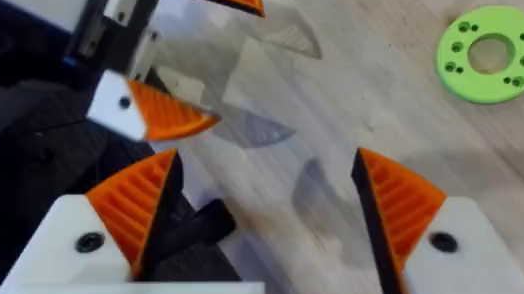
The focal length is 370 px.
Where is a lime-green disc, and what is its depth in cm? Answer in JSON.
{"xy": [499, 22], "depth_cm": 33.6}
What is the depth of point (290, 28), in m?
0.429
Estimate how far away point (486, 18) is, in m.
0.340
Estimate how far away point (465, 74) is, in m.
0.346
